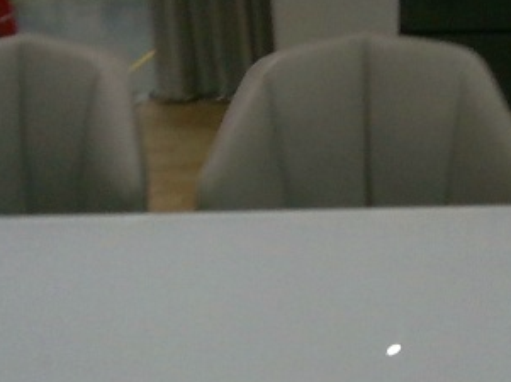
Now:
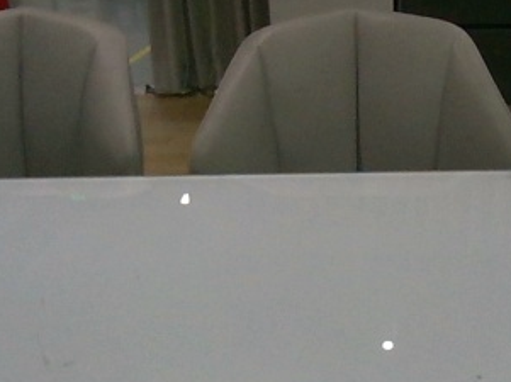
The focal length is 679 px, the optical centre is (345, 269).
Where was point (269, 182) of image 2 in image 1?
[277, 218]
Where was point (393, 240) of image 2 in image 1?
[406, 286]
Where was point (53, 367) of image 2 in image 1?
out of view
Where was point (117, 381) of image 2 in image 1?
out of view
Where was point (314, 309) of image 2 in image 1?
[327, 369]
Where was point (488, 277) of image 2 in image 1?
[506, 331]
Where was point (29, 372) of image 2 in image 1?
out of view
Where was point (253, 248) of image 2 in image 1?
[263, 297]
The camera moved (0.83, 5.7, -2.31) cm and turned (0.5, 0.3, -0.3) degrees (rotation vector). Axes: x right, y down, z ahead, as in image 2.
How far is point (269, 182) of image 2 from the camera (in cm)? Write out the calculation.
In image 1: (277, 218)
Lens distortion: small
Without the rotation = (277, 218) rotated by (-0.5, -0.3, 0.3) degrees = (274, 224)
Shift in y = 224 − 182 = 42 px
Pixels from centre = 224 − 269 = -45 px
Depth = (focal length × move down − pixels from centre × move ahead) ÷ shift = (679 × 5.7 − (-45) × (-2.31)) ÷ 42 = (3870.3 − 103.95) ÷ 42 = 3766.35 ÷ 42 = 89.7 cm
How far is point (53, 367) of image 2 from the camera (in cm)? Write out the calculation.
In image 1: out of view, so can't triangulate
Depth ≈ 55.0 cm
